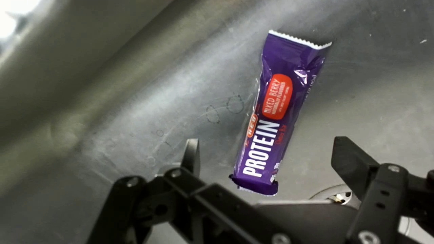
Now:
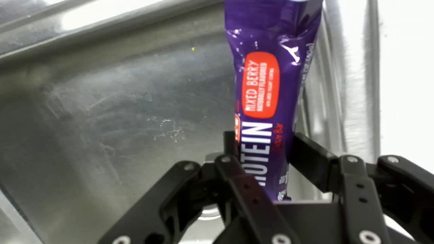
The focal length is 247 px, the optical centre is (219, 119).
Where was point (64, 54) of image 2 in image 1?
[94, 81]
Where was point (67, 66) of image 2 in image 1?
[104, 102]
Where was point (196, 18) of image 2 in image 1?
out of view
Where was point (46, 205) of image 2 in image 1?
out of view
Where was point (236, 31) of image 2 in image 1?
moved
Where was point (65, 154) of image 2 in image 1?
hidden
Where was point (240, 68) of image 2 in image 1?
moved
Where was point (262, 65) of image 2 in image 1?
moved
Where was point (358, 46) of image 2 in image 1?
out of view
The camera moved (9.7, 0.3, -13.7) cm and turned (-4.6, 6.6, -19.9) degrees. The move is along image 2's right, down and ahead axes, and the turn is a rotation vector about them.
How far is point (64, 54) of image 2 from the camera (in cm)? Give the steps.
In image 1: (94, 81)
Lens distortion: small
Corrected for the turn = (94, 81) rotated by (4.6, -6.6, 19.9) degrees = (79, 8)
Disparity in y = 8 − 54 = -46 px
Pixels from centre = 8 − 119 = -111 px
Depth = (focal length × move down − pixels from centre × move ahead) / disparity = (247 × 0.3 − (-111) × (-13.7)) / (-46) = (74.1 − 1520.7) / (-46) = -1446.6 / (-46) = 31.4 cm
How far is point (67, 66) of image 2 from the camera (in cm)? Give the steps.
In image 1: (104, 102)
Lens distortion: small
Corrected for the turn = (104, 102) rotated by (4.6, -6.6, 19.9) degrees = (83, 34)
Disparity in y = 34 − 66 = -32 px
Pixels from centre = 34 − 119 = -85 px
Depth = (focal length × move down − pixels from centre × move ahead) / disparity = (247 × 0.3 − (-85) × (-13.7)) / (-32) = (74.1 − 1164.5) / (-32) = -1090.4 / (-32) = 34.1 cm
